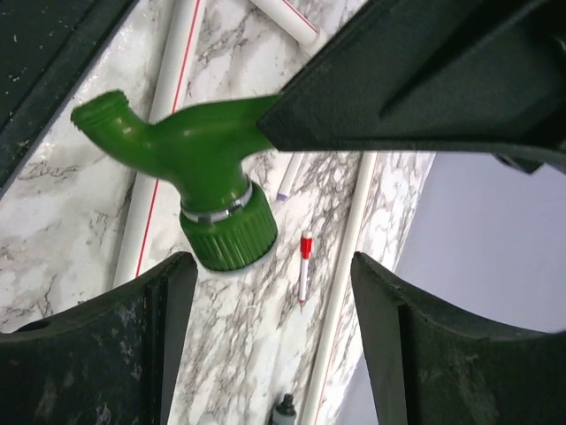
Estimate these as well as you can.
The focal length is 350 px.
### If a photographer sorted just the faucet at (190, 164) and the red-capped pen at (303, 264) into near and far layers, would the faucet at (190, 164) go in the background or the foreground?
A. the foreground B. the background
A

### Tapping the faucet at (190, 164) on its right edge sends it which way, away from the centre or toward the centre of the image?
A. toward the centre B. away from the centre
B

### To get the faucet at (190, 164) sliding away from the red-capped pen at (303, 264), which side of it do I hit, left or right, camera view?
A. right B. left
A

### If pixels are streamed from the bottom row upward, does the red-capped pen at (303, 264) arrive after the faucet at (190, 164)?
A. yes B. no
B

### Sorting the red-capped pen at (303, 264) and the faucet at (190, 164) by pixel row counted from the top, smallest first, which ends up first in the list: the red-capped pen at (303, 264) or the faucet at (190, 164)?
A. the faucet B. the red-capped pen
A

